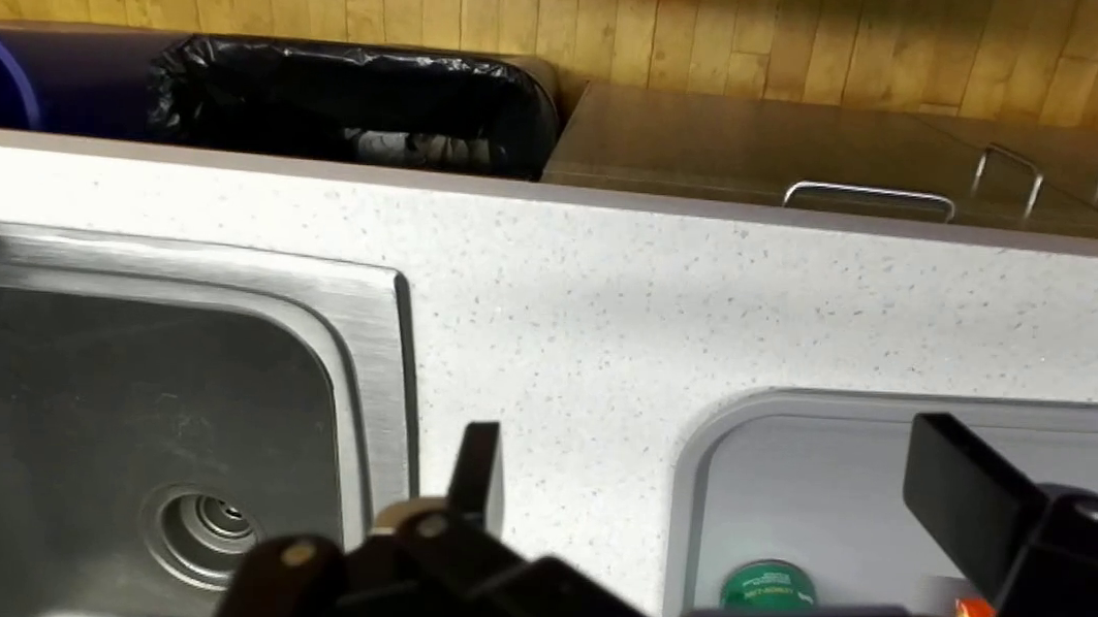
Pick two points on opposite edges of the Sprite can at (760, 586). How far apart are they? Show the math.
Actual size ≈ 5.4 cm
Edges: (722, 586), (814, 586)
Apparent size = 814 − 722 = 92 px
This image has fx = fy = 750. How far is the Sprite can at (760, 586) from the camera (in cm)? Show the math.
Distance = focal length × actual size ÷ apparent size = 750 × 5.4 ÷ 92 = 44.0 cm
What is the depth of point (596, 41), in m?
1.094
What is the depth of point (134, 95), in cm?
79.8
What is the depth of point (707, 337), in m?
0.394
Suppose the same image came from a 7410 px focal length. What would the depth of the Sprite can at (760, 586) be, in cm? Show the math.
Distance = focal length × actual size ÷ apparent size = 7410 × 5.4 ÷ 92 = 434.9 cm
